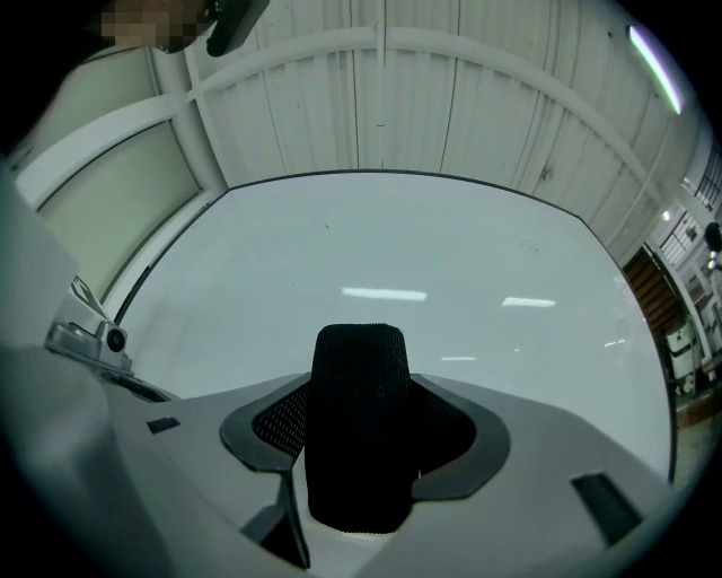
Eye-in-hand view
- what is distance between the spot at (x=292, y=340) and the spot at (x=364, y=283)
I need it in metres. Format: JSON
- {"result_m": 0.095}
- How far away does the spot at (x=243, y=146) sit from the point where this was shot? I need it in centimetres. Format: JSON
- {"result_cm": 116.7}
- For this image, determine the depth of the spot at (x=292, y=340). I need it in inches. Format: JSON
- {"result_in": 6.0}
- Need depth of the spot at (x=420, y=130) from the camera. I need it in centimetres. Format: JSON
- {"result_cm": 106.9}
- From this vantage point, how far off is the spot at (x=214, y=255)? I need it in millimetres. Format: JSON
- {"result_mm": 245}
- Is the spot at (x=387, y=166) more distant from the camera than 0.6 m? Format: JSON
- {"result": true}
